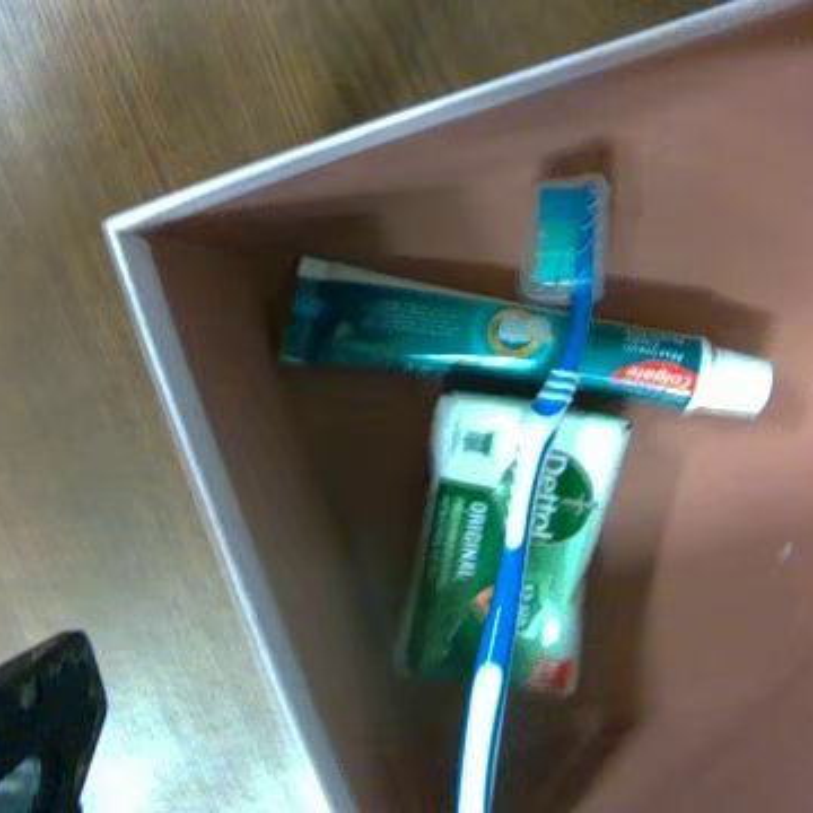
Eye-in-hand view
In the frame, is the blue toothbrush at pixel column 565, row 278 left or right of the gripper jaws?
right

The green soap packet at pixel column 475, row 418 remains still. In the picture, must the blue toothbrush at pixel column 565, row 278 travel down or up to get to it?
down

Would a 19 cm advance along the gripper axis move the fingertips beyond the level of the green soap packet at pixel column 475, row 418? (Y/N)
Y

